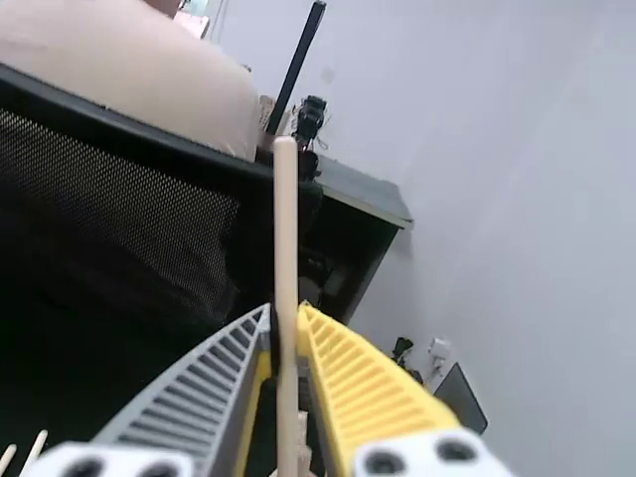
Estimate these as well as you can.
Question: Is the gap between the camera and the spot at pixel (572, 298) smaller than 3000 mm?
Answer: Yes

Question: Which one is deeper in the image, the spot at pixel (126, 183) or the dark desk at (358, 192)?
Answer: The dark desk at (358, 192)

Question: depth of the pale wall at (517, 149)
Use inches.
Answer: 61.9 in

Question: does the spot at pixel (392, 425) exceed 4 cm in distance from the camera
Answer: Yes

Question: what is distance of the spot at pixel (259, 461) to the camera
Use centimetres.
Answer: 38.4 cm

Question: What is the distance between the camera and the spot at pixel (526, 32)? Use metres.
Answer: 1.574 m

